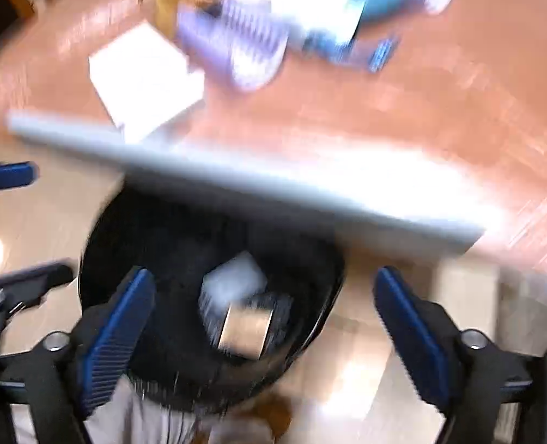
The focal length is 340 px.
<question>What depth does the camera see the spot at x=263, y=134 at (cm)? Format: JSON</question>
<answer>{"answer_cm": 17.1}</answer>
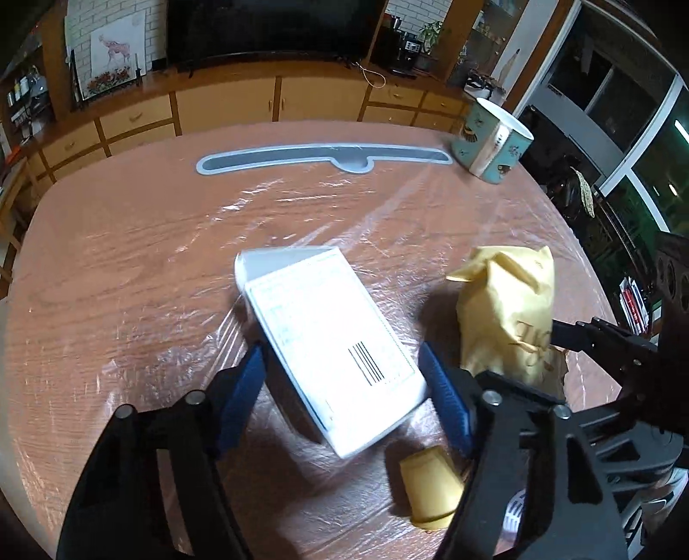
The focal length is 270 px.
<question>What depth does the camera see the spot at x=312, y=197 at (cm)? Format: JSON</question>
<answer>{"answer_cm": 19.0}</answer>
